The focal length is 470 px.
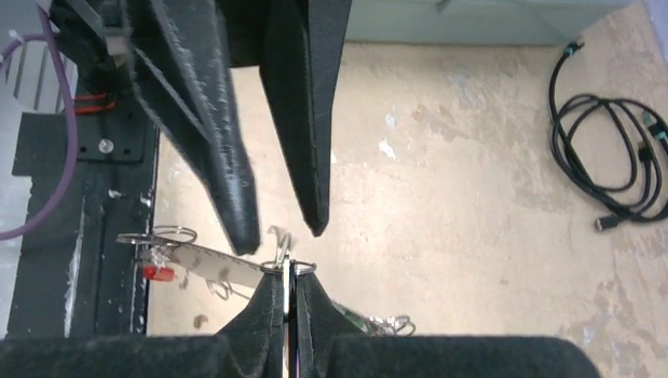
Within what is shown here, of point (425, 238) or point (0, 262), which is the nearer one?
point (0, 262)

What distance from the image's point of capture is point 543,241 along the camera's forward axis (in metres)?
0.56

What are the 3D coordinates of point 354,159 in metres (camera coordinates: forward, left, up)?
(0.521, -0.022, 0.033)

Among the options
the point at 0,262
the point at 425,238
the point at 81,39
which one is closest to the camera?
the point at 81,39

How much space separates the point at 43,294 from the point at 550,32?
0.65m

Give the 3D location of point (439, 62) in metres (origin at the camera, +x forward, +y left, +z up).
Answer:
(0.598, -0.132, 0.160)

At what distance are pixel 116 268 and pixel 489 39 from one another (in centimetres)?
51.1

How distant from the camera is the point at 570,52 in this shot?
658 mm

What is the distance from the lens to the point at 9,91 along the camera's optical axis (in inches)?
16.92

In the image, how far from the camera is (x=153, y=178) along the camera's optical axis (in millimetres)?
450

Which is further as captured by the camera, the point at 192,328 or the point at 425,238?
the point at 425,238

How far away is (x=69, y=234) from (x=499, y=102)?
511 mm

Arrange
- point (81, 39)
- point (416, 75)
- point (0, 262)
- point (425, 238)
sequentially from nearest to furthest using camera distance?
1. point (81, 39)
2. point (0, 262)
3. point (425, 238)
4. point (416, 75)

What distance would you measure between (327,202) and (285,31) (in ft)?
0.19

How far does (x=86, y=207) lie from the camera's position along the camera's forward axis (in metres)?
0.42

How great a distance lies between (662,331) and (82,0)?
67.6 cm

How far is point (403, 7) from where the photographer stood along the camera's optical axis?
19.76 inches

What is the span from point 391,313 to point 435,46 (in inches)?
13.33

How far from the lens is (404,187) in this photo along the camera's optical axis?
1.727 ft

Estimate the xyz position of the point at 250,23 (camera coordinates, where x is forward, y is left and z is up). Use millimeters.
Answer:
(168, 31, 61)

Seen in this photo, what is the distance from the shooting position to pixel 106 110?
448mm

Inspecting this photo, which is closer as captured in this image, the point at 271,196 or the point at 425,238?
the point at 271,196

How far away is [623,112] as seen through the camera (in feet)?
2.16
